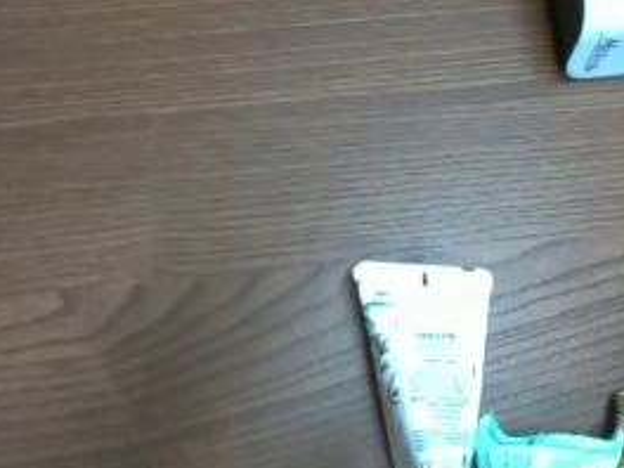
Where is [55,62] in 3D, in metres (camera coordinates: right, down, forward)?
(-0.131, -0.088, 0.439)

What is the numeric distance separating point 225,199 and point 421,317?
0.12 metres

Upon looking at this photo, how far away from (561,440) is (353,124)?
203 millimetres

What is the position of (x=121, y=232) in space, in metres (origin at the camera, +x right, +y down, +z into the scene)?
(-0.096, 0.001, 0.422)

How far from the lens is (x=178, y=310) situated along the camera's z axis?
0.41 meters

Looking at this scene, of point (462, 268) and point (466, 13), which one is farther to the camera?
point (466, 13)

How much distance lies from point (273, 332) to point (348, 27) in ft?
0.57

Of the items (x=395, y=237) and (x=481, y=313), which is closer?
(x=481, y=313)

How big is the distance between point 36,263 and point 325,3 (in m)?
0.21

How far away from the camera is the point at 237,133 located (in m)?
0.43

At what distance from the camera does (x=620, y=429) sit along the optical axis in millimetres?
377

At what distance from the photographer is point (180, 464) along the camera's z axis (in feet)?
1.31

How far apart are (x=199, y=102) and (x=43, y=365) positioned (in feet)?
0.52

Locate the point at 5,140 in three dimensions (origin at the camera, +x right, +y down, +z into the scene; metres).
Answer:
(-0.154, -0.046, 0.431)

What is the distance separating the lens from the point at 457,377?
0.37 m

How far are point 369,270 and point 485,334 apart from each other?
0.07 m

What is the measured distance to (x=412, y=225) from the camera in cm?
42.0

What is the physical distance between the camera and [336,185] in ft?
1.39

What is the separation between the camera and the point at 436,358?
369 millimetres

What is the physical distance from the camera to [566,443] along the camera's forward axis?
364mm
